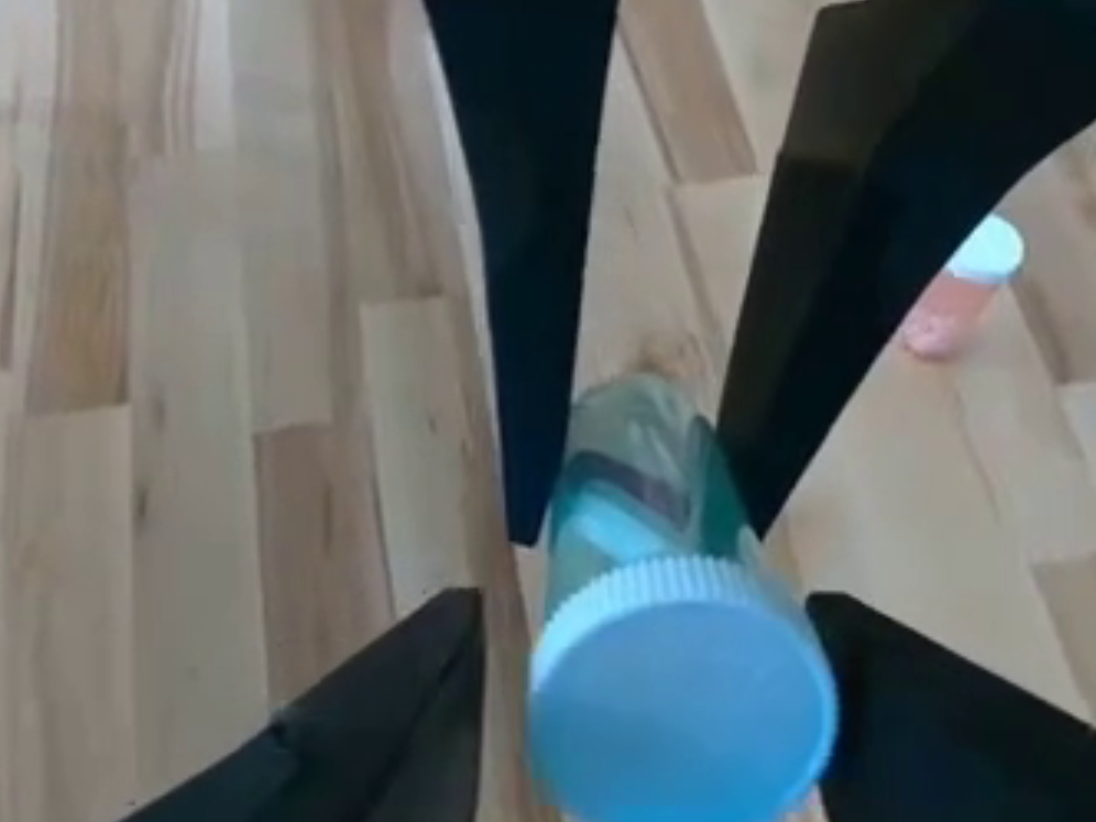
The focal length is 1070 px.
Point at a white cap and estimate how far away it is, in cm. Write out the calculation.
Pixel: (678, 668)
Endpoints: (529, 701), (836, 701)
Size in pixels = 836 - 529 = 307 px
Actual size ≈ 2.5 cm
Depth = focal length × actual size / size in pixels = 1070 × 2.5 / 307 = 8.7 cm
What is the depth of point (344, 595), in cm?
36.6
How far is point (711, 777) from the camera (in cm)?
9.0
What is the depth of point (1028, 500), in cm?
39.5
